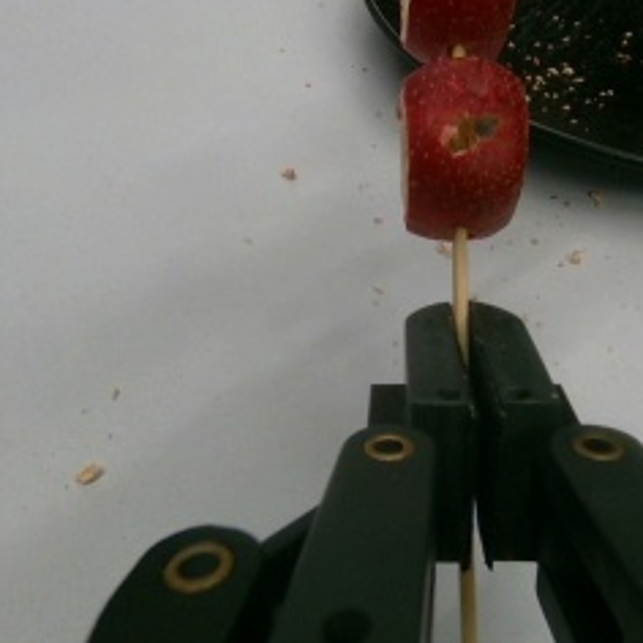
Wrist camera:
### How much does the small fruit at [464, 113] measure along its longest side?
The span of the small fruit at [464, 113] along its longest direction is 2.7 cm.

